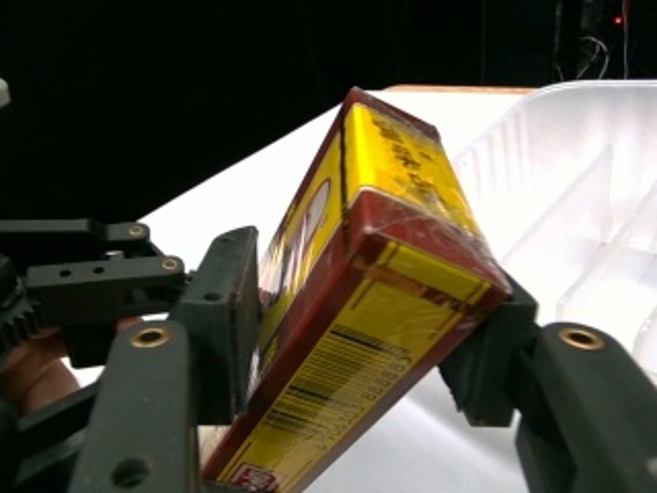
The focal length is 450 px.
The depth gap between the spot at pixel <444, 233> and the farther spot at pixel <62, 342> is 9.2 cm.
Along the camera's viewing axis, the spot at pixel <364, 378> is 7.5 cm out.
The spot at pixel <222, 35> appears at a camera distance of 108.1 cm.
The actual distance between the spot at pixel <504, 52> and the spot at pixel <364, 378> is close to 162.7 cm.
The segment joining the spot at pixel <62, 342> and the spot at pixel <444, 233> has a length of 15.1 cm.
Of the spot at pixel <536, 360> and the spot at pixel <76, 31>, the more remote from the camera is the spot at pixel <76, 31>.
